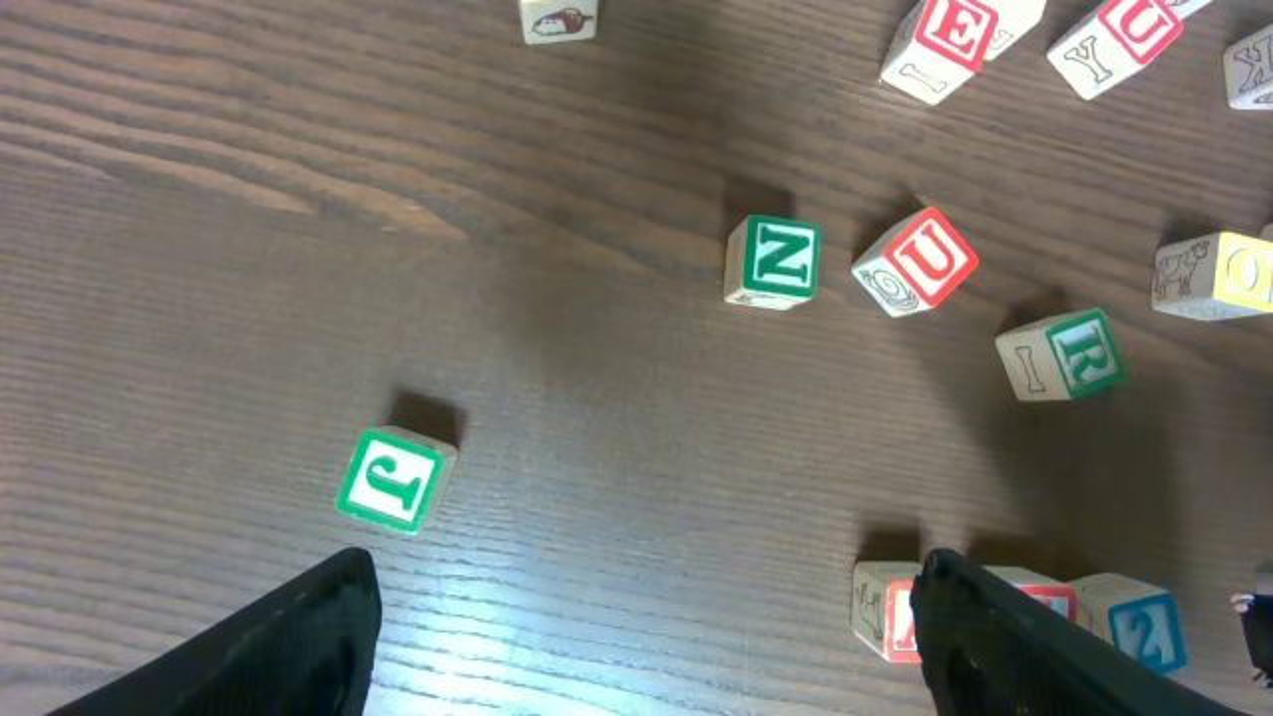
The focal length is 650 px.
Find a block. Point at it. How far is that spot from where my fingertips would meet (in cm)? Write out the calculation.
Where the fingertips would meet: at (634, 587), depth ≈ 9.5 cm
Block: at (917, 265), depth ≈ 25.0 cm
Ahead = object depth - fingertip depth = 25.0 - 9.5 = 15.5 cm
Right of the fingertips ≈ 10.8 cm
Down from the fingertips ≈ -7.0 cm
Total distance = √(ahead² + right² + down²) = √(15.5² + 10.8² + (-7.0)²) = 20.1 cm
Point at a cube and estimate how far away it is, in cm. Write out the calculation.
Location: (776, 245)
Edges: (726, 258), (817, 267)
Apparent span = √((817 - 726)² + (267 - 258)²) = 91 px
Real span ≈ 3.5 cm
Distance from the camera = focal length · real span / apparent span = 650 · 3.5 / 91 = 25.0 cm
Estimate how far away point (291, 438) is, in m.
0.25
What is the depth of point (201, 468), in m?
0.24
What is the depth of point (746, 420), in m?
0.27
